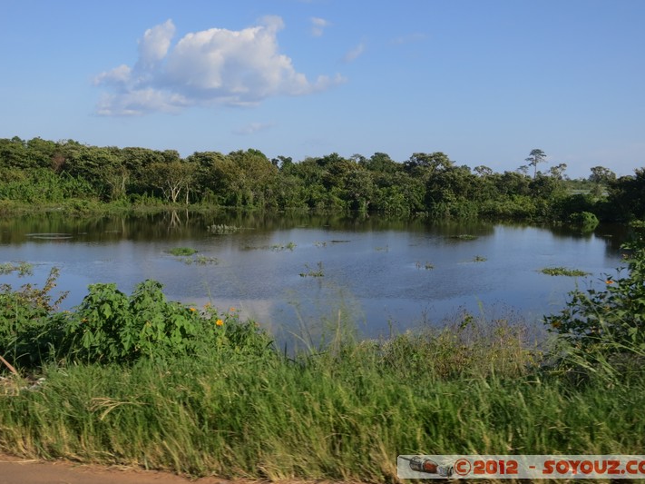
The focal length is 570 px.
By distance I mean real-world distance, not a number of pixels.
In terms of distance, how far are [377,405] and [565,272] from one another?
16871mm

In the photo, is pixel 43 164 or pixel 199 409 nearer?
pixel 199 409

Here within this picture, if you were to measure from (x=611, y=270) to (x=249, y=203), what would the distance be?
1326 inches

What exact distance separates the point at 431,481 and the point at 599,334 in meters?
2.49

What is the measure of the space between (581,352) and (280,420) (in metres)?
2.04

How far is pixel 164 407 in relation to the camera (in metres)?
2.75

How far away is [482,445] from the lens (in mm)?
2386

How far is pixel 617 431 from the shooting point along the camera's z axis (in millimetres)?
2398

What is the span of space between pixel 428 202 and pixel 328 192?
9798 mm

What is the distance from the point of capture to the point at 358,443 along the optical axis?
247 cm

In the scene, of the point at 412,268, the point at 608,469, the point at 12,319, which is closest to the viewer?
the point at 608,469

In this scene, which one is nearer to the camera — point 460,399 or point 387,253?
point 460,399

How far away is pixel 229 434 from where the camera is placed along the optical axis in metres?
2.62

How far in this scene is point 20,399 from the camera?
298 cm

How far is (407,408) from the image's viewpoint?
261 cm

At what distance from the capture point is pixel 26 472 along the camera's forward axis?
244 cm

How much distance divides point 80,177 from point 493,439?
4831 centimetres

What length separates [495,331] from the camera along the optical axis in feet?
25.4

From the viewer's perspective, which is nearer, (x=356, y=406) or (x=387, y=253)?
(x=356, y=406)

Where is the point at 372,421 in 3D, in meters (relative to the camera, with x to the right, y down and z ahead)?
(0.22, 0.81, 2.56)

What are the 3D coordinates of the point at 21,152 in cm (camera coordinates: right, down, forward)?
(-2443, -729, 4559)

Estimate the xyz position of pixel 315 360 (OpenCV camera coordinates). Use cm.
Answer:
(-4, 71, 340)

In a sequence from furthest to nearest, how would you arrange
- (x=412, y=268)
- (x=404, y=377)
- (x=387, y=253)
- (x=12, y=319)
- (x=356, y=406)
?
(x=387, y=253) > (x=412, y=268) > (x=12, y=319) > (x=404, y=377) > (x=356, y=406)
